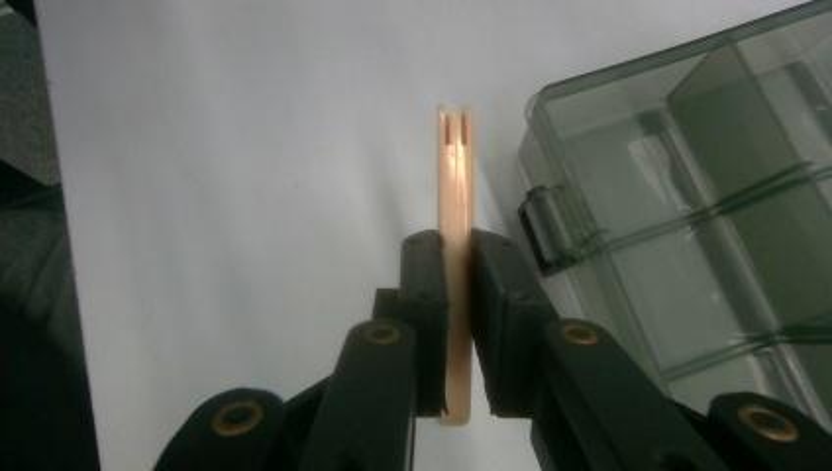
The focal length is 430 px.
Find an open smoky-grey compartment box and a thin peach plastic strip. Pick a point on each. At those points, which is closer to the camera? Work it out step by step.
Open smoky-grey compartment box: pixel (707, 197), depth ≈ 16.0 cm
Thin peach plastic strip: pixel (454, 197), depth ≈ 9.2 cm
Comparison: 9.2 < 16.0
Closer: thin peach plastic strip
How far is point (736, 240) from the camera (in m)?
0.15
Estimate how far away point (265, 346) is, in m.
0.16
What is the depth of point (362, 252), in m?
0.16
